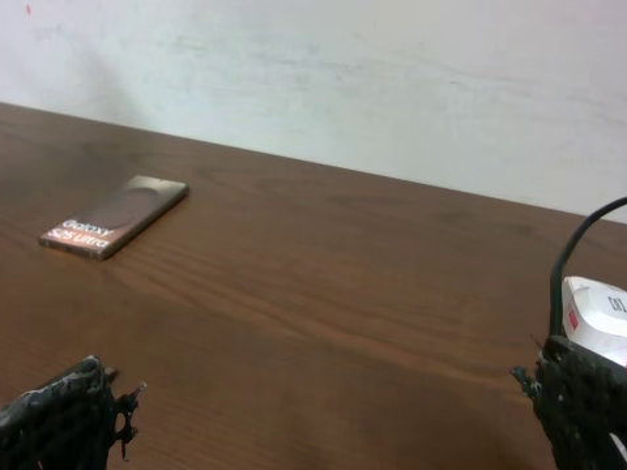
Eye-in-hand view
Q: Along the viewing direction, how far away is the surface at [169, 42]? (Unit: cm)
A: Estimated at 61.9 cm.
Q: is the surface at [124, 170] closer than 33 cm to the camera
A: no
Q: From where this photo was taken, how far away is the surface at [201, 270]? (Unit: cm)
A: Approximately 39.5 cm.
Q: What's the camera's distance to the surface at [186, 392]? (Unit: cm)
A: The depth is 28.3 cm.
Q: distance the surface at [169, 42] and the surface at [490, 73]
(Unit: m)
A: About 0.450 m, straight-line.
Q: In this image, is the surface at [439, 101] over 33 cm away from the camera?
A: yes
